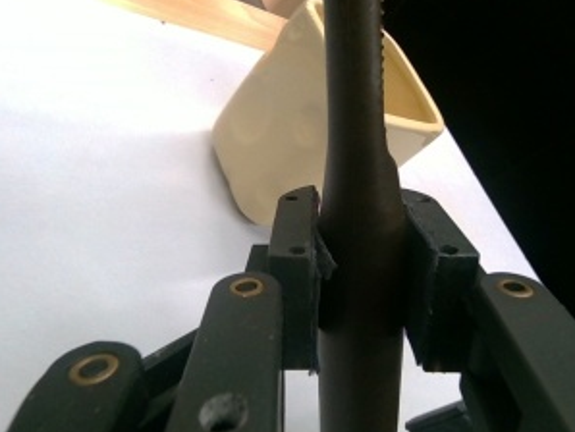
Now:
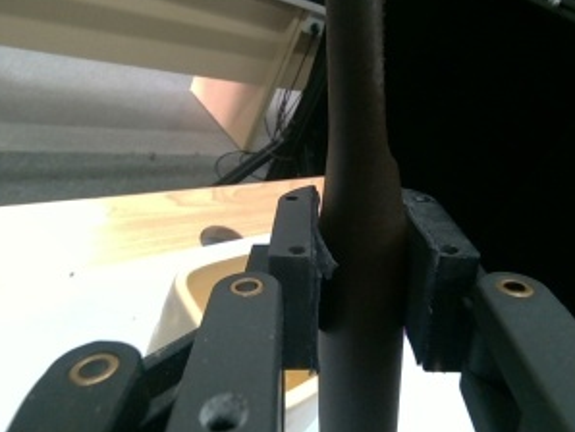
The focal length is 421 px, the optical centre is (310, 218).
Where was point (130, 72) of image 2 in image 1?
out of view
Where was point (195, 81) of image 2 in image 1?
out of view
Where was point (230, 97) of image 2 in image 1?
out of view
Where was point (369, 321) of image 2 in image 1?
on the gripper
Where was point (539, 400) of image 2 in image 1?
on the gripper
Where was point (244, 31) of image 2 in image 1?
out of view
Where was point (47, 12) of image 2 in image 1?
out of view
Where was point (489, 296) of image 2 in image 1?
on the gripper
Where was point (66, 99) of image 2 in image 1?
out of view
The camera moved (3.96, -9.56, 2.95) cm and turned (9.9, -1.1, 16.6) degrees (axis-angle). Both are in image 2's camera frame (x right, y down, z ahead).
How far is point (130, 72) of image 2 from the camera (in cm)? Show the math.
Same point in image 1: out of view, so can't triangulate
Estimated depth ≈ 209.4 cm
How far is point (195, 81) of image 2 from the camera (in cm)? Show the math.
Same point in image 1: out of view, so can't triangulate
Estimated depth ≈ 219.0 cm
